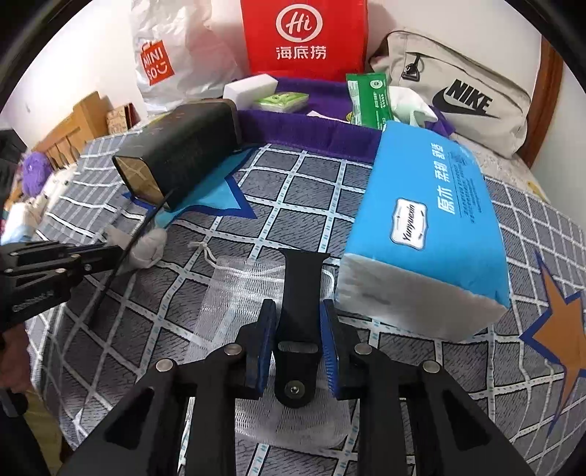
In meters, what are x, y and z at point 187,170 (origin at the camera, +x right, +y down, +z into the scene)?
(-0.101, -0.072, 0.180)

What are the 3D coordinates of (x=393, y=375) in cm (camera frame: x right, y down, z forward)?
(3.2, 4.2, 6.2)

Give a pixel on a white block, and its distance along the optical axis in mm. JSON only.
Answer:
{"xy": [251, 88], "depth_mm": 246}

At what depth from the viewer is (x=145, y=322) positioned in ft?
0.392

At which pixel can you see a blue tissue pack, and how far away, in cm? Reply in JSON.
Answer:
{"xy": [432, 220], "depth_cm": 8.9}

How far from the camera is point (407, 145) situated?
131 mm

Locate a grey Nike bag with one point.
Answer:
[461,92]

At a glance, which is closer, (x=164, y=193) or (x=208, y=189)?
(x=164, y=193)

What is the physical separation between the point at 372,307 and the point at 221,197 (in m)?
0.150

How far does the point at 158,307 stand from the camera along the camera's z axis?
0.126m

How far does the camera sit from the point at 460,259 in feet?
0.256

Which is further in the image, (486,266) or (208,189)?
(208,189)

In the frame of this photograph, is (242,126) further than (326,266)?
Yes

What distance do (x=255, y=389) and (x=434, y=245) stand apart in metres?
0.088

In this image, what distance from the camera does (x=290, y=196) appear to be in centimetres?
18.3

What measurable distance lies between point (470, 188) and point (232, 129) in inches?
8.84

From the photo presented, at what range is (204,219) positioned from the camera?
0.171 meters

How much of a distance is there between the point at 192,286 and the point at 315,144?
17.9 cm

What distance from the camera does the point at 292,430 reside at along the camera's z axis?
8.8 centimetres

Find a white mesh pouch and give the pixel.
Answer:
[238,293]

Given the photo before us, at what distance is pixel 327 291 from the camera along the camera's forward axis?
131mm
